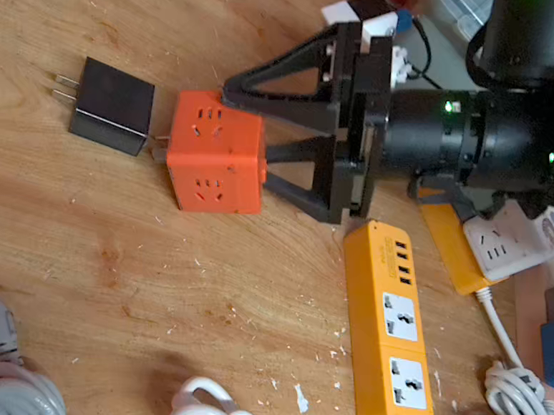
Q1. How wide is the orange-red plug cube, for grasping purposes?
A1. It's about 6.4 cm across.

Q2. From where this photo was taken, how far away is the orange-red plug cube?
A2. About 31.4 cm from the camera.

